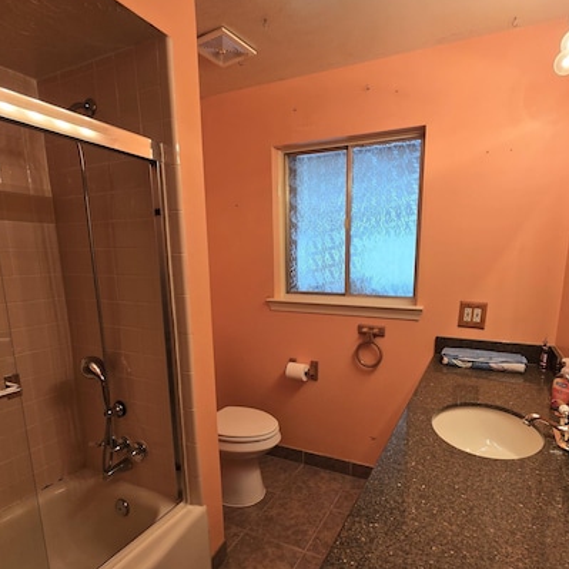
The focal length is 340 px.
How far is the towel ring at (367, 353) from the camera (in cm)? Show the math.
Endpoints: (367, 335), (367, 370)
True size ≈ 21.3 cm
Size in the image = 370 - 335 = 35 px
Distance = focal length · true size / size in the image = 340 · 21.3 / 35 = 206.9 cm
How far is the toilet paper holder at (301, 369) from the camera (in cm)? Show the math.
Endpoints: (284, 370), (319, 370)
True size ≈ 22.0 cm
Size in the image = 319 - 284 = 35 px
Distance = focal length · true size / size in the image = 340 · 22.0 / 35 = 213.7 cm
